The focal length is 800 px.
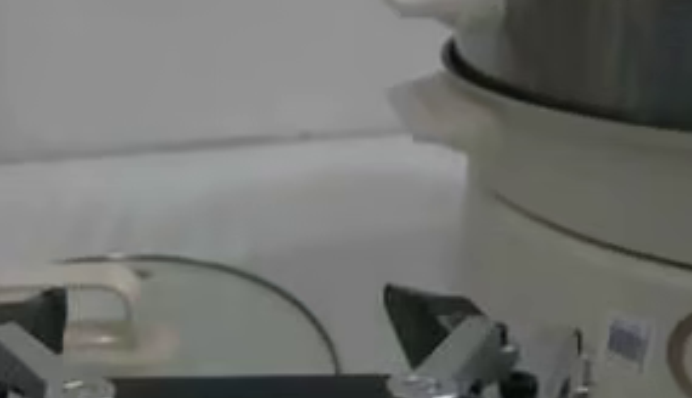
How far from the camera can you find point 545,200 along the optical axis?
36.3 cm

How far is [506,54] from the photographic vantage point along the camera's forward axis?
35.6cm

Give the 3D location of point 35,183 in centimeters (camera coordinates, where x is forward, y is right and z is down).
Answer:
(68.7, -28.0, -1.2)

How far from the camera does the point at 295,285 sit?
1.721 ft

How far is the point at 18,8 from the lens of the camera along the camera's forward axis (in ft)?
2.273

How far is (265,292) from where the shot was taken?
50.4cm

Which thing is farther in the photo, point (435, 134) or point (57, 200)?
point (57, 200)

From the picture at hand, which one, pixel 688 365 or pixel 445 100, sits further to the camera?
pixel 445 100

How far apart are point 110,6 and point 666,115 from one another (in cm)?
53.3

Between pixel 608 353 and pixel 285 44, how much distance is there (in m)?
0.462

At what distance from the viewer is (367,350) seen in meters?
0.462

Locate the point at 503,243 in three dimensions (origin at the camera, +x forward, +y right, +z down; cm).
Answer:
(39.3, 7.0, 2.0)

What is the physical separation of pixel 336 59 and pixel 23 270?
36.8 centimetres

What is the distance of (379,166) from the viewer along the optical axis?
0.704 metres

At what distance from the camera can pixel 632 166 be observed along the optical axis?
1.073 ft

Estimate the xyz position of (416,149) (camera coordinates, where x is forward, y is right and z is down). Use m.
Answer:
(0.737, 0.059, -0.046)

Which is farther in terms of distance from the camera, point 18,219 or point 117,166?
point 117,166

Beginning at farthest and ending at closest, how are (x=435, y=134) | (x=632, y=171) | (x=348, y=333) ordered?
(x=348, y=333) → (x=435, y=134) → (x=632, y=171)

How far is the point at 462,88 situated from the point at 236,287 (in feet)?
0.669

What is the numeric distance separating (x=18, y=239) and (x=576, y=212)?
41.3cm

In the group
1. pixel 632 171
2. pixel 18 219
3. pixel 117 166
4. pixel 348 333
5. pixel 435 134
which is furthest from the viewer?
pixel 117 166

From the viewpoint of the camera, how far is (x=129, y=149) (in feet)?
2.493

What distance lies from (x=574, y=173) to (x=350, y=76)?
17.22 inches
